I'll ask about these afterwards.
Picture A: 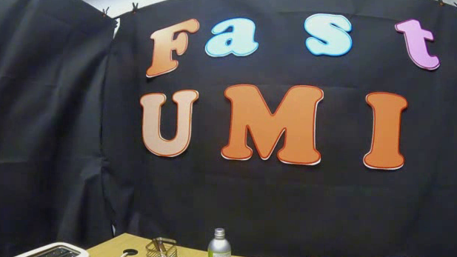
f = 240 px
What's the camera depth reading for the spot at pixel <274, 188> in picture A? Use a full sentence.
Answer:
The depth of the spot at pixel <274, 188> in picture A is 84.3 cm.
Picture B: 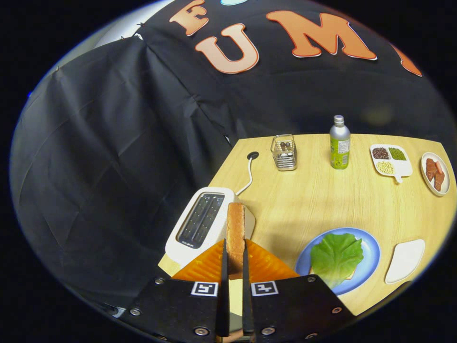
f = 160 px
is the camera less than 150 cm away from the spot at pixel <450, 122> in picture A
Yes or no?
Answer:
Yes.
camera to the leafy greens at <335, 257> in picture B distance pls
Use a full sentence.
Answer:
The distance from the camera to the leafy greens at <335, 257> in picture B comes out to 22.6 cm.
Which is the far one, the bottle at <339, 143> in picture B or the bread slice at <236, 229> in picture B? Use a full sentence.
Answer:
Of the bottle at <339, 143> in picture B and the bread slice at <236, 229> in picture B, the one with the larger depth is the bottle.
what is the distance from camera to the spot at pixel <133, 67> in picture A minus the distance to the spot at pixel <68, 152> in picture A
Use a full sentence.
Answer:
From the camera, the spot at pixel <133, 67> in picture A is more distant than the spot at pixel <68, 152> in picture A by 22.1 cm.
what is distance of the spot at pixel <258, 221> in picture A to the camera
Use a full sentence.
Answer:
From the lens, the spot at pixel <258, 221> in picture A is about 83.9 cm away.
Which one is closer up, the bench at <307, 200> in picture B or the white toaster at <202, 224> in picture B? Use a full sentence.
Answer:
Between the bench at <307, 200> in picture B and the white toaster at <202, 224> in picture B, the one more in the foreground is the white toaster.
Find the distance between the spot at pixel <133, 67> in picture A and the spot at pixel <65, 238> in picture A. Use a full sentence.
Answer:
The direct distance between the spot at pixel <133, 67> in picture A and the spot at pixel <65, 238> in picture A works out to 107.4 cm.
